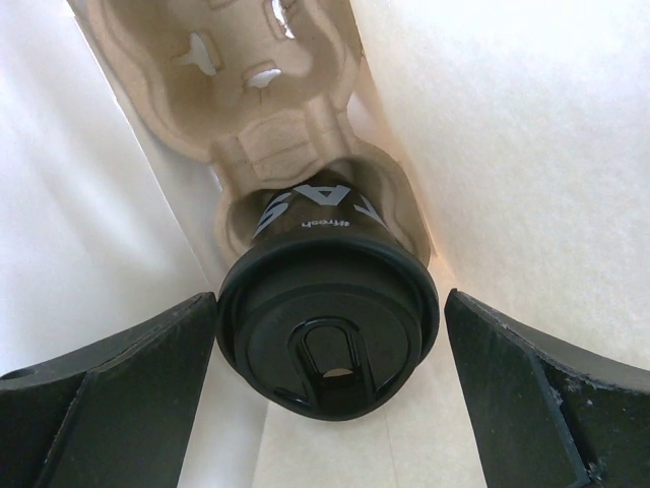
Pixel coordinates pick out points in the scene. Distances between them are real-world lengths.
distance from pixel x=322, y=256 to pixel x=632, y=373 ... 3 inches
camera depth of pixel x=460, y=362 ... 5 inches
lens-to-pixel x=418, y=302 distance ... 5 inches
pixel x=322, y=256 depth estimate ... 5 inches
dist pixel x=53, y=446 to pixel x=618, y=453 ... 4 inches
